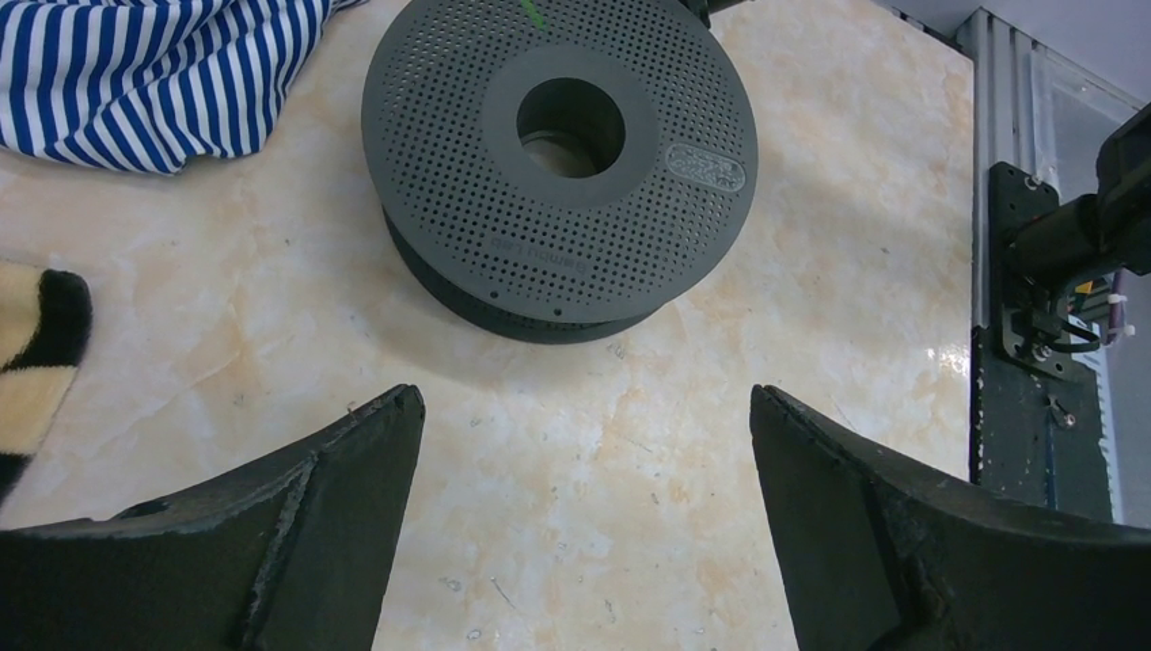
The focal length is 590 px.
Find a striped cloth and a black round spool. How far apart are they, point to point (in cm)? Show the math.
Striped cloth: at (145, 82), depth ~ 30.6 cm
Black round spool: at (557, 118), depth ~ 32.5 cm
Difference across the image ~ 21.7 cm
Depth difference = 32.5 - 30.6 = 1.9 cm
Distance = sqrt(difference across the image**2 + depth difference**2) = sqrt(21.7**2 + 1.9**2) = 21.8 cm
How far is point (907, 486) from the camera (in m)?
0.084
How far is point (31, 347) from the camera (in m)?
0.251
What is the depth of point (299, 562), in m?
0.087
